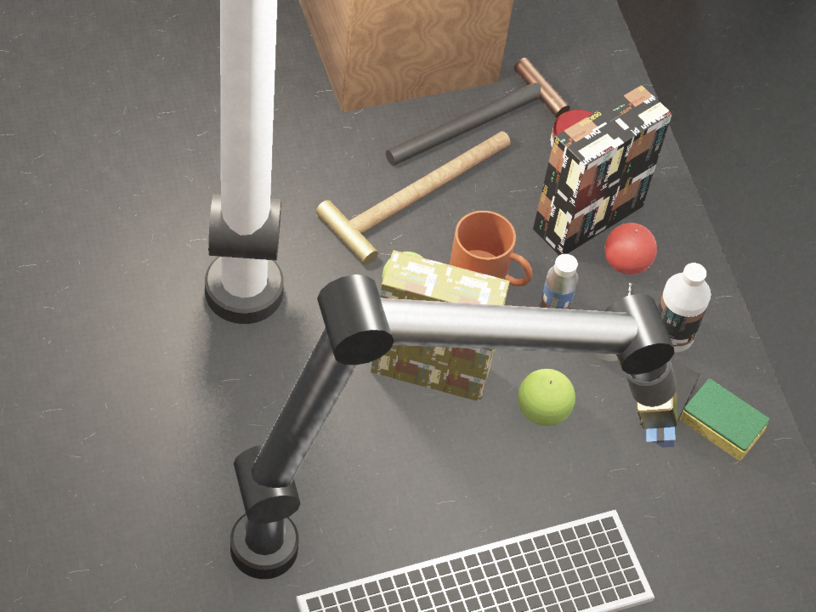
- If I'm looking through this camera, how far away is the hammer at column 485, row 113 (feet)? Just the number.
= 8.9
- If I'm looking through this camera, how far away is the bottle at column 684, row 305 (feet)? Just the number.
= 8.0
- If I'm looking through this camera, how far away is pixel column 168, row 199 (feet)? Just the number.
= 8.5
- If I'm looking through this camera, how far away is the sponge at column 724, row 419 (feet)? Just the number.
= 7.9
